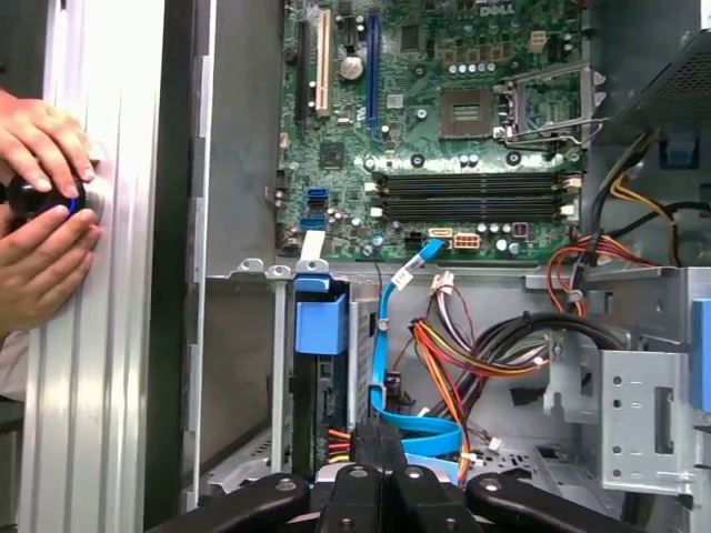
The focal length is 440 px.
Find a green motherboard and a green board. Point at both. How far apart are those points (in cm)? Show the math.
Green motherboard: pixel (423, 108), depth ~ 36.2 cm
Green board: pixel (426, 43), depth ~ 36.2 cm
Gap in the image plane ~ 5.4 cm
Depth gap = 36.2 - 36.2 = 0.0 cm
Distance = sqrt(gap in the image plane**2 + depth gap**2) = sqrt(5.4**2 + 0.0**2) = 5.4 cm
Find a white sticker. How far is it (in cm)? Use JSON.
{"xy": [401, 278], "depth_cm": 31.0}
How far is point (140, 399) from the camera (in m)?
0.419
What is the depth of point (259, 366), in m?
0.361
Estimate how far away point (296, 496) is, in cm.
10.1
